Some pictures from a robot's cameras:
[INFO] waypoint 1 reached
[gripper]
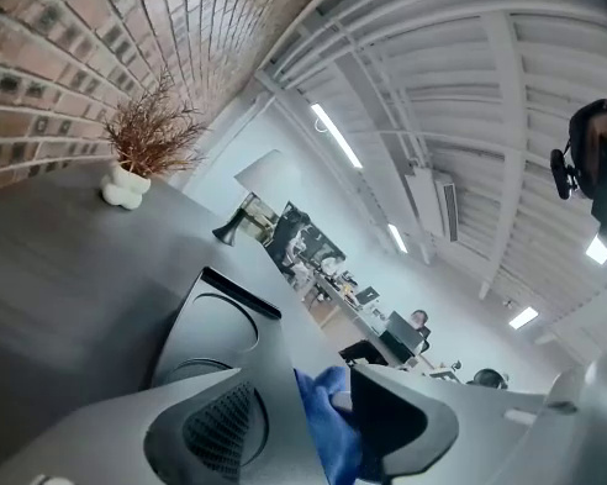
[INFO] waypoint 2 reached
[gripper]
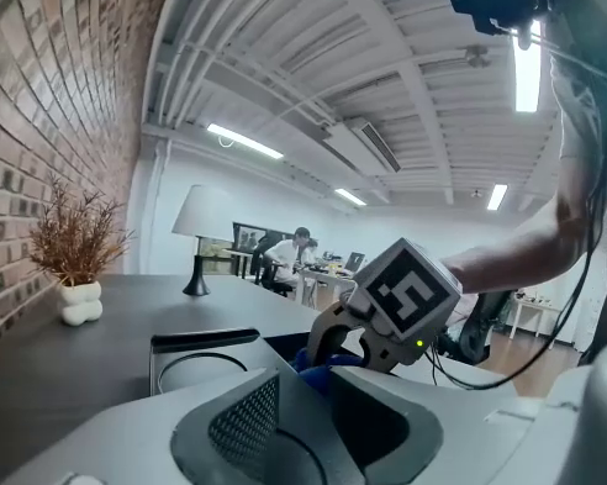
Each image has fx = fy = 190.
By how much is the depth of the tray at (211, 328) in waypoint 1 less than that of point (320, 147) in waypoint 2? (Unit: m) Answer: 2.70 m
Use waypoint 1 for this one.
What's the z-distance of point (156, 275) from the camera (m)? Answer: 0.25 m
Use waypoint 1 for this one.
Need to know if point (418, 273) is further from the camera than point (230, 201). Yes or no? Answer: yes
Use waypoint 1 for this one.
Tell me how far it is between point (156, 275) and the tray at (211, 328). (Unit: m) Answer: 0.18 m
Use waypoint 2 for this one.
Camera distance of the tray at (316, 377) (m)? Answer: 0.16 m
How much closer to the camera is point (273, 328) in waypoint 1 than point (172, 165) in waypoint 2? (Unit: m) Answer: 2.55 m
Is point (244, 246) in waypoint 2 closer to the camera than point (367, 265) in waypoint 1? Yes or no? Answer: yes
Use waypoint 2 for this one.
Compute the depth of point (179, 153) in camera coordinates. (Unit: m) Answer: 2.85 m
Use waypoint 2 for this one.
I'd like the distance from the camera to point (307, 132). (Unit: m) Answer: 2.57 m
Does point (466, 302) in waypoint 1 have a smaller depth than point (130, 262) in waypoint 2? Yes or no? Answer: no
